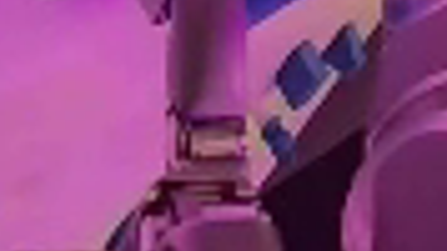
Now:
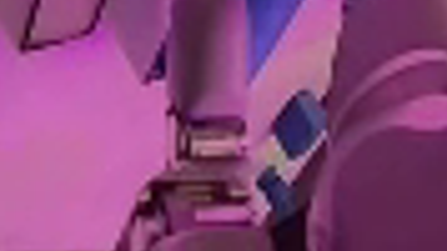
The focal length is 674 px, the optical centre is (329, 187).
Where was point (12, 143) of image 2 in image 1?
[30, 84]
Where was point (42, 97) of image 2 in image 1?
[62, 37]
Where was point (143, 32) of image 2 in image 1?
out of view
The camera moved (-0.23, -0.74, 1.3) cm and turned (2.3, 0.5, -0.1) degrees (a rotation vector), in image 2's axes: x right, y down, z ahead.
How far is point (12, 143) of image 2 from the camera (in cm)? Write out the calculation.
In image 1: (30, 84)
Lens distortion: too large to triangulate
Estimated depth ≈ 17.4 cm
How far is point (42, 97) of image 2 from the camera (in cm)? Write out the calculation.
In image 1: (62, 37)
Lens distortion: too large to triangulate
Estimated depth ≈ 16.9 cm
